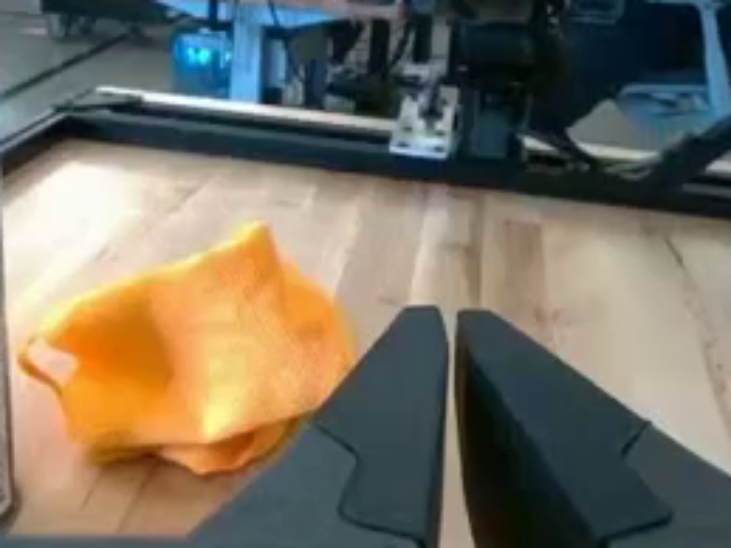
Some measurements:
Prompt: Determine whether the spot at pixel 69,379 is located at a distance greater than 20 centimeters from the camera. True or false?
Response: True

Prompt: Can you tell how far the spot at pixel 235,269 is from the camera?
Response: Approx. 39.4 centimeters

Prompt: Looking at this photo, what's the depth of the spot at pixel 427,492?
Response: Approx. 6.5 centimeters

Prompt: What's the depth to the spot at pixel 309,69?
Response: Approx. 269.5 centimeters

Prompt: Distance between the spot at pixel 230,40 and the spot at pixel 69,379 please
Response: Approx. 228.6 centimeters

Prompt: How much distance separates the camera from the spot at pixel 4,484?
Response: Approx. 35.1 centimeters

